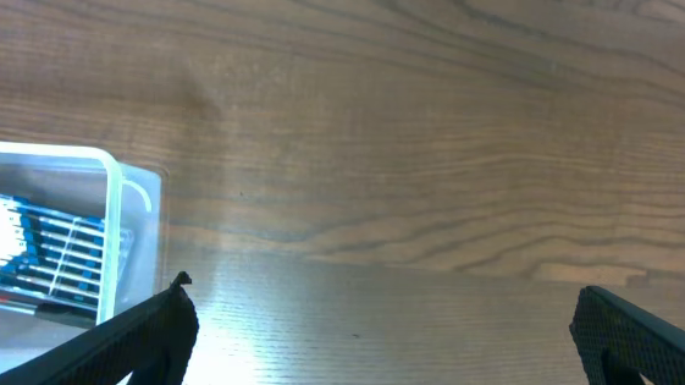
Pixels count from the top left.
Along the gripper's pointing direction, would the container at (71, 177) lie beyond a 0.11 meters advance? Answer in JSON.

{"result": true}

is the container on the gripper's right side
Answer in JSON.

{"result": false}

